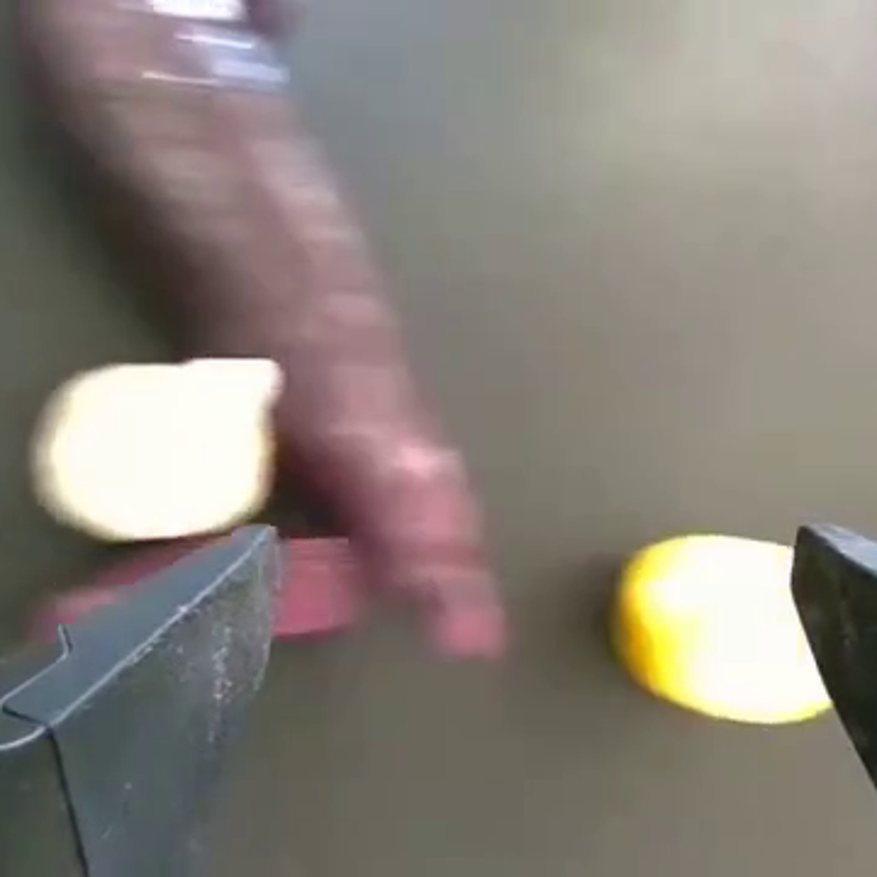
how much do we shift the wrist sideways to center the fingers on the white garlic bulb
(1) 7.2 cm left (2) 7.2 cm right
(1) 7.2 cm left
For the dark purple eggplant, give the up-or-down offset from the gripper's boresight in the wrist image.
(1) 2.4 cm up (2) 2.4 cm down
(1) 2.4 cm up
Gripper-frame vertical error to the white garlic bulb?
0.2 cm up
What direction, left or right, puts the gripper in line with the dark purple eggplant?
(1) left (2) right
(1) left
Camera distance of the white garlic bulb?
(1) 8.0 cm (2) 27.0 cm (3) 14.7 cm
(3) 14.7 cm
